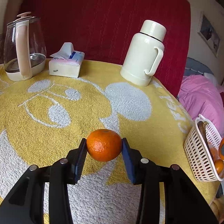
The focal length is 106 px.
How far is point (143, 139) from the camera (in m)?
0.190
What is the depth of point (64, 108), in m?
0.195
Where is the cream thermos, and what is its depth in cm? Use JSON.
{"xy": [144, 53], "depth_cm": 28.1}
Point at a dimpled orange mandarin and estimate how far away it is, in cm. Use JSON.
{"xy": [104, 144], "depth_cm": 9.9}
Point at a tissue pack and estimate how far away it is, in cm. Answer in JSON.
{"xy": [66, 62], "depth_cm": 25.4}
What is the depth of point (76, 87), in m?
0.248
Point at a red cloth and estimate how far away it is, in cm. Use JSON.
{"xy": [105, 26], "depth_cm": 60.4}
